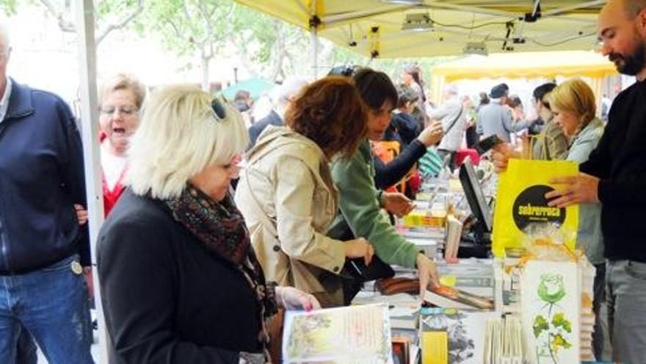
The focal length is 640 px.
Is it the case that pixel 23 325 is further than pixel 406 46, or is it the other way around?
pixel 406 46

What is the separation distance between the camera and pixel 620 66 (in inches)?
73.9

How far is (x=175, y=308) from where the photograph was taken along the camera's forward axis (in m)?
1.15

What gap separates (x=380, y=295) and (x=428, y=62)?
28.3 m

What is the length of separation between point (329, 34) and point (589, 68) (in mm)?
5840

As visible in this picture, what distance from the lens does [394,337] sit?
1.65 m

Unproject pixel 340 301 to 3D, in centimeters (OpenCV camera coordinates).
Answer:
(5, 38, 202)

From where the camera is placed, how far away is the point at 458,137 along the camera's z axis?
6.88 m

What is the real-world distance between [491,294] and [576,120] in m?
1.46

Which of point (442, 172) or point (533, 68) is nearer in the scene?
point (442, 172)

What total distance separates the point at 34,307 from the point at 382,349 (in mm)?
1153

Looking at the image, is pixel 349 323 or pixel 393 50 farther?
pixel 393 50

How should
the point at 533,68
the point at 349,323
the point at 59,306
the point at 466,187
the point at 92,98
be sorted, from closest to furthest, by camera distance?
1. the point at 349,323
2. the point at 92,98
3. the point at 59,306
4. the point at 466,187
5. the point at 533,68

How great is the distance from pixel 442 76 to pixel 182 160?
10024 mm

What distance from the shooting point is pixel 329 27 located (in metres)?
4.22

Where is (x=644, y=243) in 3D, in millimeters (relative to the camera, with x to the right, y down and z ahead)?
(915, 175, 1807)

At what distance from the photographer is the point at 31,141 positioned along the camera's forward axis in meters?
1.87

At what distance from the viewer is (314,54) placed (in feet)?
14.6

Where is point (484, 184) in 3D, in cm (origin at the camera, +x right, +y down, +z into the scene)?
(105, 1, 412)

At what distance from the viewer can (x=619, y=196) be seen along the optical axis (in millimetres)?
1780

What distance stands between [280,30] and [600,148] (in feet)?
48.7

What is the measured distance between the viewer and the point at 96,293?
175 cm

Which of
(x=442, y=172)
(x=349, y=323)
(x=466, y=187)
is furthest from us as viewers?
(x=442, y=172)
